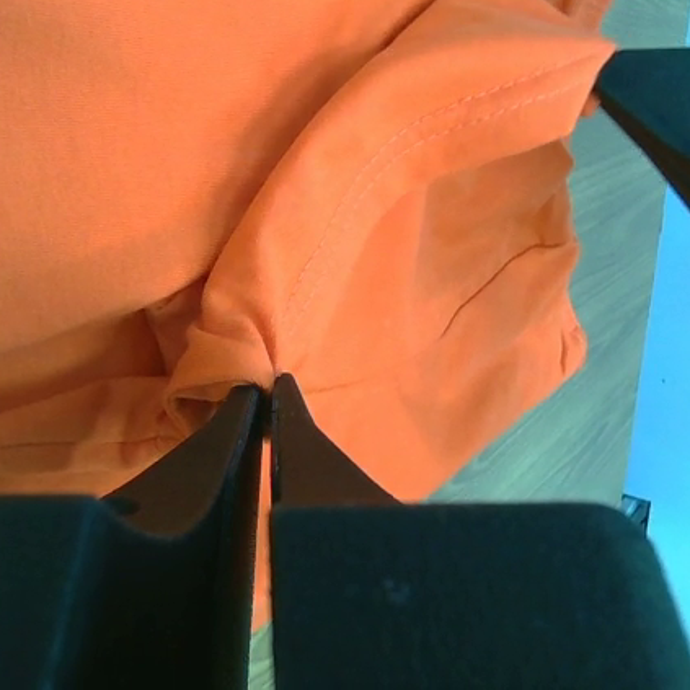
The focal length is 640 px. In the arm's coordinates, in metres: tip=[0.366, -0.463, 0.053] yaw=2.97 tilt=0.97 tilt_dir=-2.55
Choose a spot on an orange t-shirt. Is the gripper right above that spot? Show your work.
Orange t-shirt: at (110, 167)
Where the gripper would land: (215, 367)
Error right in the image ≈ -0.024 m
Error up in the image ≈ 0.051 m
Image right, in the arm's axes = (cos(yaw), sin(yaw)) = (cos(2.97), sin(2.97)) = (-0.985, 0.171)
Image up, in the arm's axes = (-sin(yaw), cos(yaw)) = (-0.171, -0.985)
Move = error right × image right + error up × image up = -0.024 × (-0.985, 0.171) + 0.051 × (-0.171, -0.985) = (0.015, -0.054) m
Target = tip + move = (0.366, -0.463) + (0.015, -0.054) = (0.381, -0.517) m
Distance to move = √(0.015² + (-0.054)²) = 0.056 m
Lined up (within 0.02 m)? 0.056 ≥ 0.02, so no
